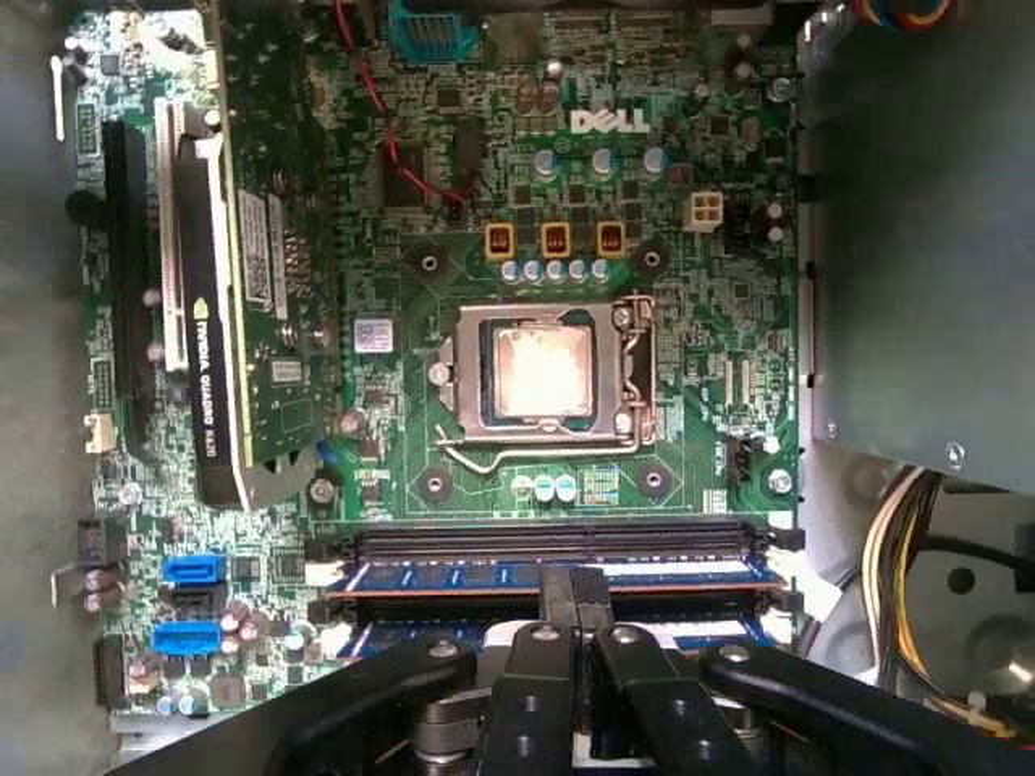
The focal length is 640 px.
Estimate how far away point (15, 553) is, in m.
0.190
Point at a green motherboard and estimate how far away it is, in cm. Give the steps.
Location: (508, 291)
Opposite edges: (90, 361), (797, 331)
Apparent span = √((797 − 90)² + (361 − 331)²) = 708 px
Actual span ≈ 24.3 cm
Depth = focal length × actual span / apparent span = 640 × 24.3 / 708 = 22.0 cm
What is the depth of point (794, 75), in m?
0.214
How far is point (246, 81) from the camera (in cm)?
15.2
